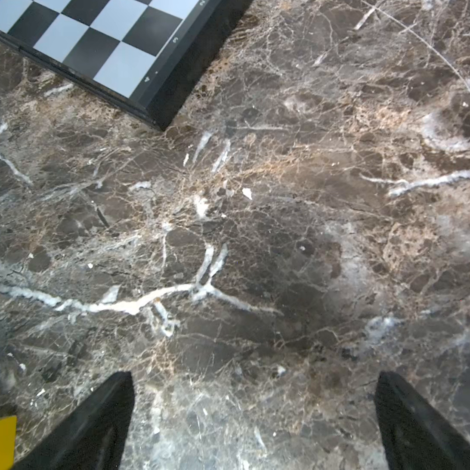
how far should the hand go to the side and up or down to be in front of the black-and-grey checkered board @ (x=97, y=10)
Give it in centimeters. Round it. Return JSON. Positive means left and down.
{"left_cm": 11, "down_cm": -12}
how far forward must the claw go to be level with the black-and-grey checkered board
Give it in centimeters. Round it. Return JSON.
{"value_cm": 19}
